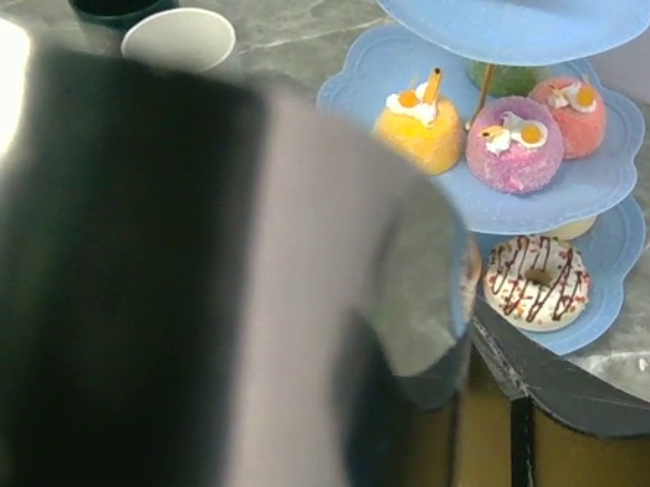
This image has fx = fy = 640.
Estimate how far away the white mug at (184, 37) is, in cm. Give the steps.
Physical size ≈ 8.4 cm
Edge pixels: (132, 27), (236, 48)
Size in the image = √((236 − 132)² + (48 − 27)²) = 106 px
Distance from the camera = focal length × physical size / size in the image = 640 × 8.4 / 106 = 50.7 cm
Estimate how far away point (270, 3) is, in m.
0.673
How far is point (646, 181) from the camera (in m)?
0.522
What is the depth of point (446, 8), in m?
0.320
